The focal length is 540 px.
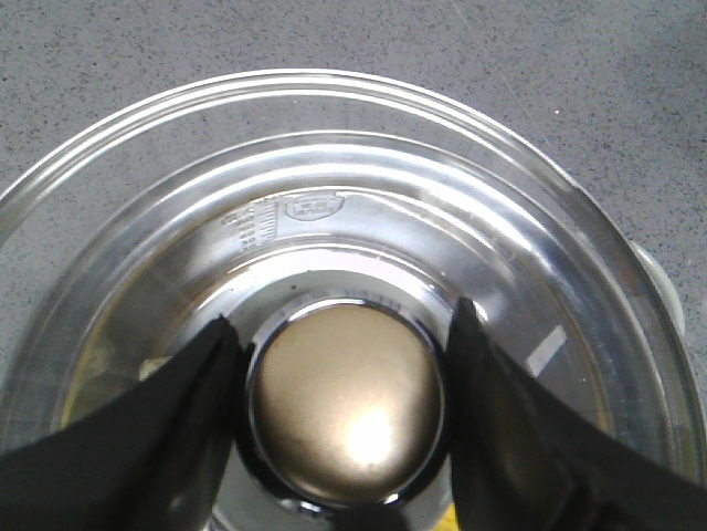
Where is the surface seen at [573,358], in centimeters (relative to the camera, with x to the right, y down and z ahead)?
(7.3, 3.9, 18.1)

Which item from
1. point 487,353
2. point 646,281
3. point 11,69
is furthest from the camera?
point 11,69

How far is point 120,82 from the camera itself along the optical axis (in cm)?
37.8

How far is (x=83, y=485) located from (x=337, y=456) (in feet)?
0.160

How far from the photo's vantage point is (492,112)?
1.356ft

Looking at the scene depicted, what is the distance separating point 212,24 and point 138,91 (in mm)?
78

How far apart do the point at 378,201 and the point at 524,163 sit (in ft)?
0.165

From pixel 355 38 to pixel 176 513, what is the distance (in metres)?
0.393

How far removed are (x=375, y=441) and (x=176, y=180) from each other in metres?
0.120

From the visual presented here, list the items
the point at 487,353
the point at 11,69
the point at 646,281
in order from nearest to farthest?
the point at 487,353 → the point at 646,281 → the point at 11,69

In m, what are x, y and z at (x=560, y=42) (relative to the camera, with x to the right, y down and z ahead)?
(0.169, -0.162, 0.447)

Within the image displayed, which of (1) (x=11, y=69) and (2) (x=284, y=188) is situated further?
(1) (x=11, y=69)

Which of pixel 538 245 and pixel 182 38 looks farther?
pixel 182 38

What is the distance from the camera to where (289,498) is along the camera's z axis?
102 millimetres

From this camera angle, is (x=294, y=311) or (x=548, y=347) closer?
(x=294, y=311)

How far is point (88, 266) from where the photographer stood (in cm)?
18.4

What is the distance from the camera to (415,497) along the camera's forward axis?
0.104 metres

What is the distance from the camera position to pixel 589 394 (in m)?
0.181

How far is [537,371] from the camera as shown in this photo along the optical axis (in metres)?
0.185

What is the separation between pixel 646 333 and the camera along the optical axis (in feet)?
0.560

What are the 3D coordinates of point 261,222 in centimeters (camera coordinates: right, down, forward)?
(-3.3, -0.6, 18.9)

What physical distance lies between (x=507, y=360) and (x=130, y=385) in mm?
142

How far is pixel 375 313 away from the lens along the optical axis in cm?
11.2
